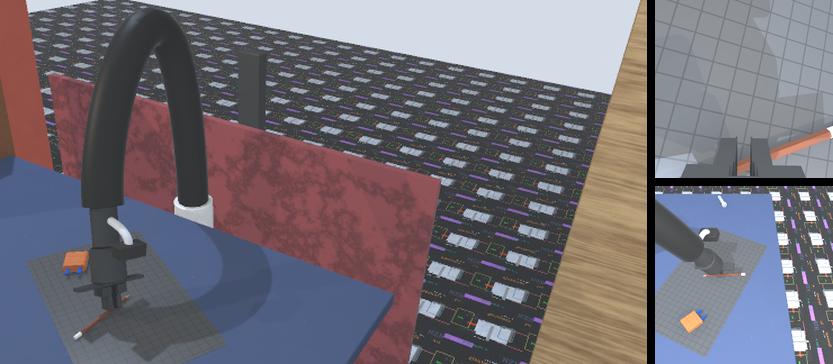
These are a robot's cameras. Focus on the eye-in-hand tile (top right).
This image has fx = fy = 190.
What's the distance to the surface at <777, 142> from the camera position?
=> 13.1 cm
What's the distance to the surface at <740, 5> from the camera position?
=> 13.5 cm
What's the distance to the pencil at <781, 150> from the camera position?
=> 12.4 cm
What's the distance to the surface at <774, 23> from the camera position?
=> 14.0 cm
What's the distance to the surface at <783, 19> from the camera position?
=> 14.2 cm
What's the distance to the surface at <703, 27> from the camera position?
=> 12.6 cm
